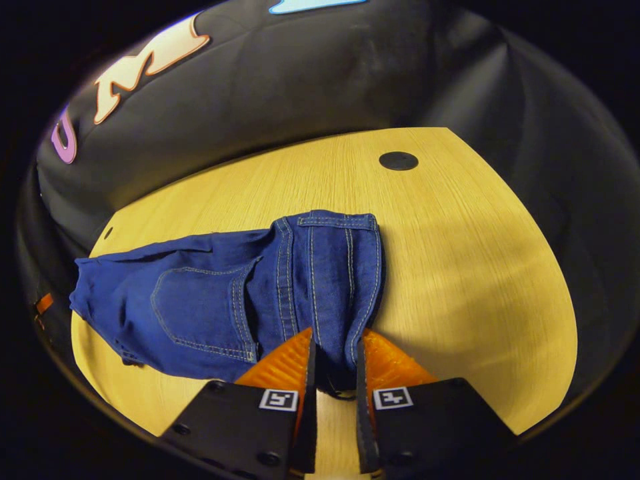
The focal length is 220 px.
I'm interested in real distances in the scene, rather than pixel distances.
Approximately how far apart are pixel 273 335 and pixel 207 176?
41.1cm

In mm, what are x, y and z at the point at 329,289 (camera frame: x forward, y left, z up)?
(136, -6, -37)

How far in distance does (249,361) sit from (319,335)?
0.07m

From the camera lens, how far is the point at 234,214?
283 mm

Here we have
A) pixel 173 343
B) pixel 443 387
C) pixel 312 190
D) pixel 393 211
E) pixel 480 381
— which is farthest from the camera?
pixel 312 190

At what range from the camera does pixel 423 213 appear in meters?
0.20

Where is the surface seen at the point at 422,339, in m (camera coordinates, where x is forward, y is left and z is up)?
(0.131, -0.076, -0.085)

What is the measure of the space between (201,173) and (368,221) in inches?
17.07

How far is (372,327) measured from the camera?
0.15 m

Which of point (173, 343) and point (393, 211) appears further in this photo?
point (393, 211)

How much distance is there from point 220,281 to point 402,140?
0.36 metres

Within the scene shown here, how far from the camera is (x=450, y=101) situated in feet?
0.90

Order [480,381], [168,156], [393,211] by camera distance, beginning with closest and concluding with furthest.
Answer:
[480,381] < [393,211] < [168,156]

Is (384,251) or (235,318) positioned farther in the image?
(384,251)

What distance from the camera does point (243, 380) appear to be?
0.235 ft

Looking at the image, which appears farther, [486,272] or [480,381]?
[486,272]

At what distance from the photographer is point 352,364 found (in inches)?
4.15

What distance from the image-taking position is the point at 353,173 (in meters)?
0.28

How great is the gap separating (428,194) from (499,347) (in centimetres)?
19.9

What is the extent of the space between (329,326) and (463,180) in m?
0.26

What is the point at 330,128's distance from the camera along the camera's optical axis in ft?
1.21

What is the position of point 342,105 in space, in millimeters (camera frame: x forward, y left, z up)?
(319, -35, 284)

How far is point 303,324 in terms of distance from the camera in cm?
13.4
